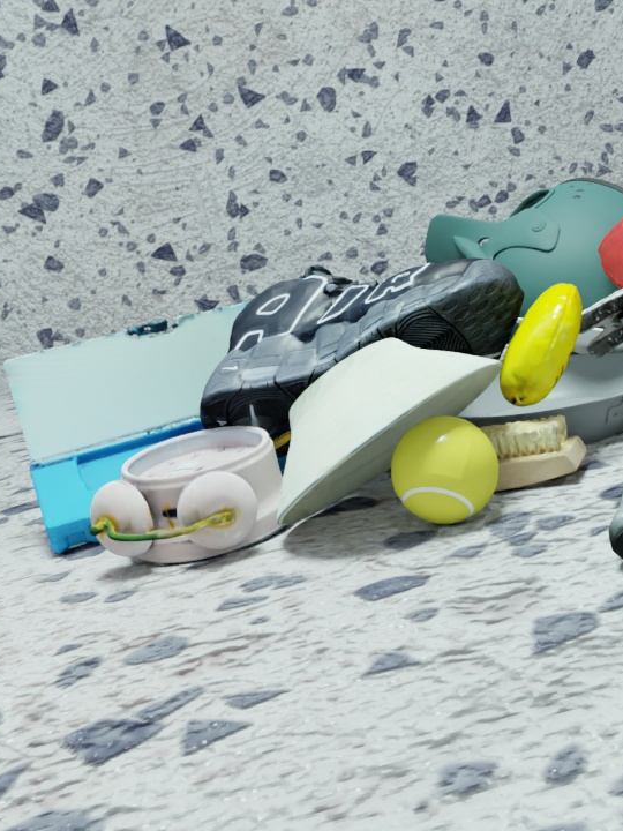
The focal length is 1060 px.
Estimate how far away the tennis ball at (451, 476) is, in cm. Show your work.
Edge pixels: (390, 469), (498, 469)
Actual size: about 6.6 cm
Size in pixels = 498 - 390 = 108 px
Distance = focal length * actual size / size in pixels = 1060 * 6.6 / 108 = 64.8 cm
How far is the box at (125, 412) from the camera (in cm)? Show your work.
Edge pixels: (3, 364), (245, 304)
Actual size: about 20.0 cm
Size in pixels = sqrt((245 - 3)^2 + (364 - 304)^2) = 249 px
Distance = focal length * actual size / size in pixels = 1060 * 20.0 / 249 = 85.1 cm
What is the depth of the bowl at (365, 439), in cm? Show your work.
Edge pixels: (281, 525), (491, 358)
Actual size: about 17.5 cm
Size in pixels = sqrt((491 - 281)^2 + (525 - 358)^2) = 268 px
Distance = focal length * actual size / size in pixels = 1060 * 17.5 / 268 = 69.2 cm
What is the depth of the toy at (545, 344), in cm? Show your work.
Edge pixels: (572, 284), (512, 404)
Actual size: about 9.3 cm
Size in pixels = sqrt((572 - 512)^2 + (404 - 284)^2) = 134 px
Distance = focal length * actual size / size in pixels = 1060 * 9.3 / 134 = 73.6 cm
